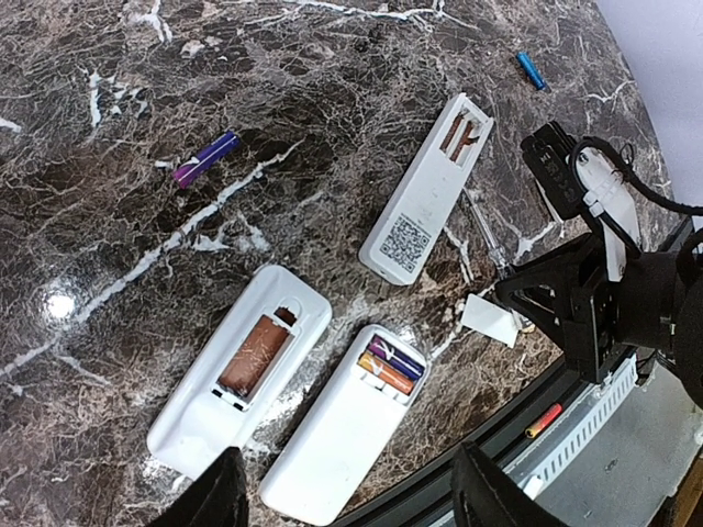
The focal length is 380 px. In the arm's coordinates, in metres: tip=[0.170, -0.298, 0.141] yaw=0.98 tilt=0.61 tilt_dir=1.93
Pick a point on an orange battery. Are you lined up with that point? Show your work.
Orange battery: pixel (369, 361)
Going straight down, the gripper lands at: (272, 379)
Offset right in the picture ≈ 0.059 m
Offset up in the picture ≈ 0.005 m
Picture right, in the arm's axes = (cos(yaw), sin(yaw)) = (cos(0.98), sin(0.98)) = (0.557, 0.830)
Picture up, in the arm's axes = (-sin(yaw), cos(yaw)) = (-0.830, 0.557)
Move = offset right × picture right + offset up × picture up = 0.059 × (0.557, 0.830) + 0.005 × (-0.830, 0.557) = (0.029, 0.052) m
Target = tip + move = (0.170, -0.298) + (0.029, 0.052) = (0.199, -0.246) m
Distance to move = √(0.029² + 0.052²) = 0.060 m
Lined up (within 0.02 m)? 0.060 ≥ 0.02, so no
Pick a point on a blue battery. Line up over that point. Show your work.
Blue battery: pixel (523, 57)
Going straight down, the gripper lands at: (272, 379)
Offset right in the picture ≈ 0.237 m
Offset up in the picture ≈ 0.266 m
Picture right, in the arm's axes = (cos(yaw), sin(yaw)) = (cos(0.98), sin(0.98)) = (0.557, 0.830)
Picture up, in the arm's axes = (-sin(yaw), cos(yaw)) = (-0.830, 0.557)
Move = offset right × picture right + offset up × picture up = 0.237 × (0.557, 0.830) + 0.266 × (-0.830, 0.557) = (-0.089, 0.345) m
Target = tip + move = (0.170, -0.298) + (-0.089, 0.345) = (0.081, 0.047) m
Distance to move = √((-0.089)² + 0.345²) = 0.356 m
Lined up to begin with (within 0.02 m)? 0.356 ≥ 0.02, so no
